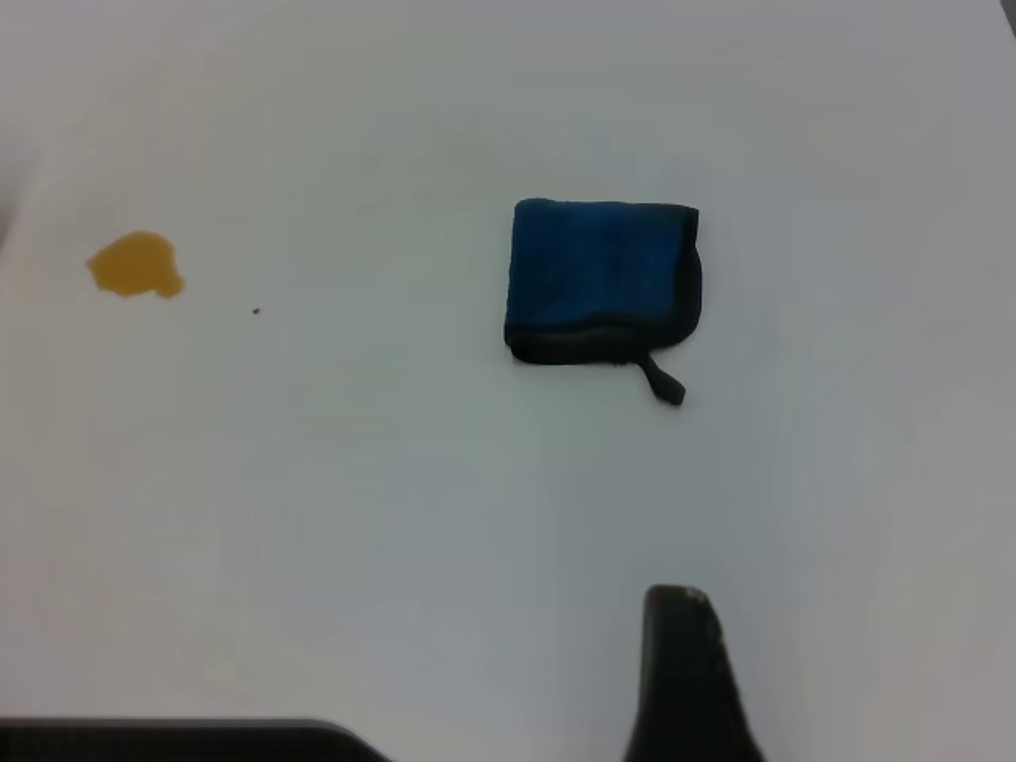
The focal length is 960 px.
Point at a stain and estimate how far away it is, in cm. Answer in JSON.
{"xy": [137, 265], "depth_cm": 61.6}
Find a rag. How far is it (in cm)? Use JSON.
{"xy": [602, 284], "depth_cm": 56.5}
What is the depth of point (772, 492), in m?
0.51
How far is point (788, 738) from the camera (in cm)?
44.9
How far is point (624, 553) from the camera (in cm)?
50.0
